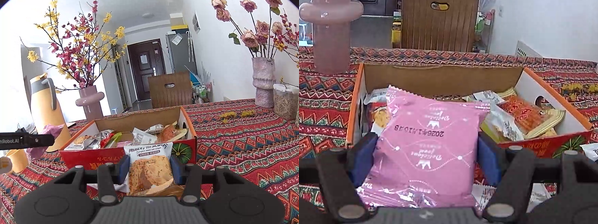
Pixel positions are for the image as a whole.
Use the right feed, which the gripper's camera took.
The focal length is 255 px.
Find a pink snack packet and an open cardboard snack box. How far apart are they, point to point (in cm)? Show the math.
Pink snack packet: pixel (427, 147), depth ≈ 13.5 cm
Open cardboard snack box: pixel (443, 76), depth ≈ 47.7 cm
Gap in the image plane ≈ 4.7 cm
Depth gap = 47.7 − 13.5 = 34.2 cm
Total distance = √(gap in the image plane² + depth gap²) = √(4.7² + 34.2²) = 34.5 cm
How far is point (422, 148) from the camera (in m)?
0.134
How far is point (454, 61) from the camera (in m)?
0.704
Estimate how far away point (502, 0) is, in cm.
195.0
